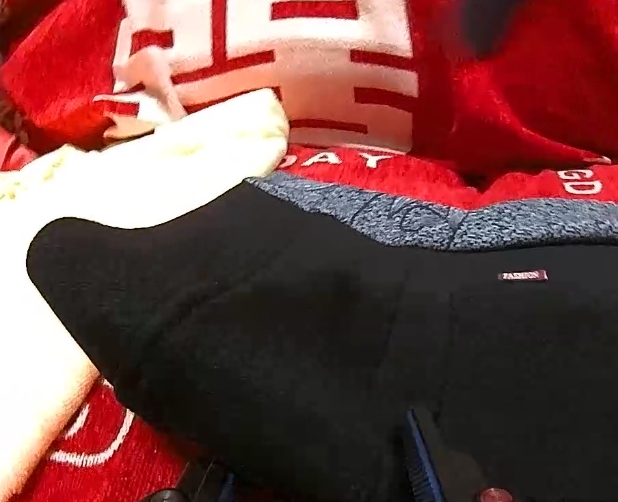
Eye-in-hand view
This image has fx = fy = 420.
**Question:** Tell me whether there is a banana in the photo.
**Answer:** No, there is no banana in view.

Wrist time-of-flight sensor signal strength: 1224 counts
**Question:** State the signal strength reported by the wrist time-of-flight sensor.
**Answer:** The wrist time-of-flight sensor reports a signal strength of 1224 counts.

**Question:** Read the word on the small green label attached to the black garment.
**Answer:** The small label is reddish rather than green, and it reads "FASHION".

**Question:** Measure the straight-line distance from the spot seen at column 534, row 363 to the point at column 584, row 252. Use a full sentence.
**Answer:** The distance of the spot seen at column 534, row 363 from the point at column 584, row 252 is about 3.0 inches.

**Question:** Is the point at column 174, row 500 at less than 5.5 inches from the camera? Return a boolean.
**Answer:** true

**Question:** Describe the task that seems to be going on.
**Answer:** The gripper seems to be handling or folding clothes laid out on a patterned blanket.

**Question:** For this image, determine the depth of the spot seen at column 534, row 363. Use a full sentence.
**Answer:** The camera sees the spot seen at column 534, row 363 at a depth of 4.7 inches.

